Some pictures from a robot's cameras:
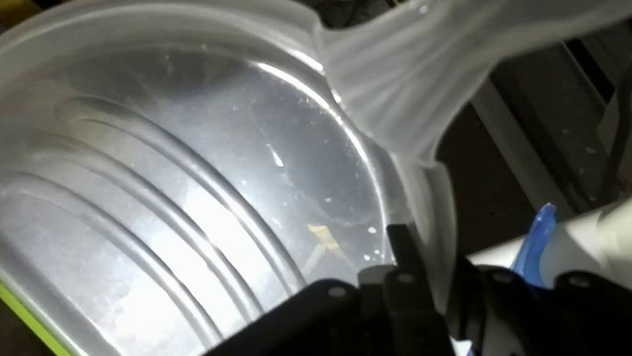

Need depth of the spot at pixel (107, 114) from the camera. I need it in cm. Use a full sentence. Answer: The estimated depth of the spot at pixel (107, 114) from the camera is 20.8cm.
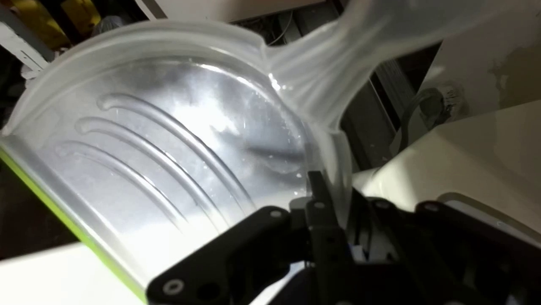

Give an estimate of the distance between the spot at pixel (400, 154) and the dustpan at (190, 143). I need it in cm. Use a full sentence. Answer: As the crow flies, the spot at pixel (400, 154) to the dustpan at (190, 143) is 17.4cm.
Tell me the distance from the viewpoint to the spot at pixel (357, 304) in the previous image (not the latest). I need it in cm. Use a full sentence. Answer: The spot at pixel (357, 304) in the previous image (not the latest) is at a depth of 11.7cm.
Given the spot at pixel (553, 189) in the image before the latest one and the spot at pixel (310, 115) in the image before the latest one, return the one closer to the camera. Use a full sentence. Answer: Out of the spot at pixel (553, 189) in the image before the latest one and the spot at pixel (310, 115) in the image before the latest one, closest to the camera is the spot at pixel (310, 115) in the image before the latest one.
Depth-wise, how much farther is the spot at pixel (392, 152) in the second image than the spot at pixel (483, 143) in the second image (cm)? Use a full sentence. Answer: The spot at pixel (392, 152) in the second image sits deeper in the scene than the spot at pixel (483, 143) in the second image, by 75.5cm.
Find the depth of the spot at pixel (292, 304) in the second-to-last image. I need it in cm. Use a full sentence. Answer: Looking through the camera, the spot at pixel (292, 304) in the second-to-last image is about 11.4cm away.
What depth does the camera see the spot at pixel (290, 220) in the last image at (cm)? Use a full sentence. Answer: The distance between the camera and the spot at pixel (290, 220) in the last image comes out to 12.4cm.
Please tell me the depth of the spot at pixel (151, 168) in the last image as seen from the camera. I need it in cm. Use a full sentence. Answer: The camera is separated from the spot at pixel (151, 168) in the last image by 20.6cm.
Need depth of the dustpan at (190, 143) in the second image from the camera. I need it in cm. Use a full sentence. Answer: The distance between the camera and the dustpan at (190, 143) in the second image comes out to 20.0cm.
